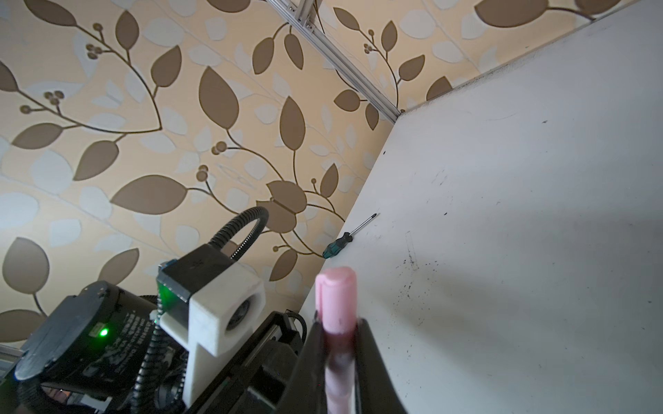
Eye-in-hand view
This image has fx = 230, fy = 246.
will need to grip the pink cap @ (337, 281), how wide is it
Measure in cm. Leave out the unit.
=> 1.5
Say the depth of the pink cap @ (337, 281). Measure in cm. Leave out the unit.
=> 8.2
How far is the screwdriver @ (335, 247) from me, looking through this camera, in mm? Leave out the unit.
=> 642
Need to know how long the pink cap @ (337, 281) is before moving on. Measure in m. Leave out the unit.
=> 0.023
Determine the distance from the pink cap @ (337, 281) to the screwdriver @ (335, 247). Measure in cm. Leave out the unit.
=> 56.8
